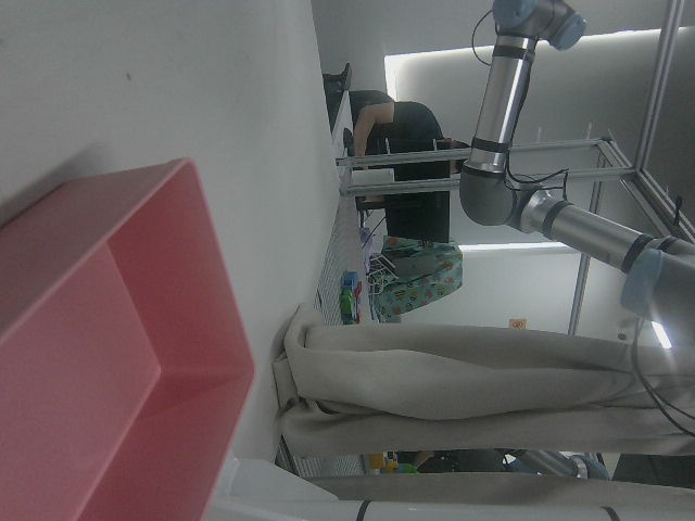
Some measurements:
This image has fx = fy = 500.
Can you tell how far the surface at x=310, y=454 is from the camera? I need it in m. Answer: About 0.874 meters.
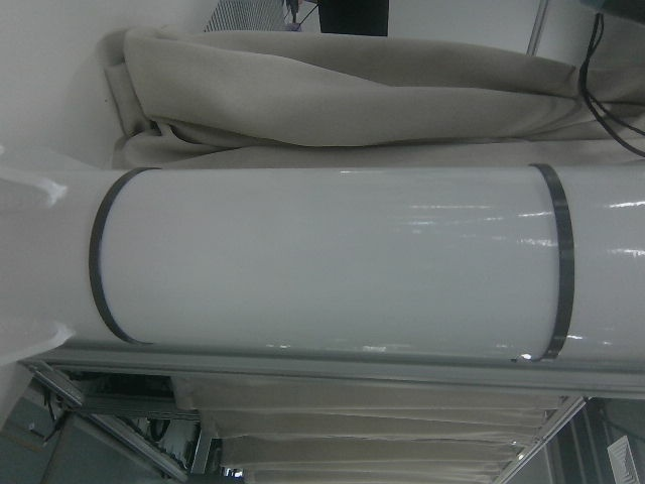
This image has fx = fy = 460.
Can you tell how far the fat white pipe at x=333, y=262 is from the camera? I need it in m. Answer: About 0.257 meters.
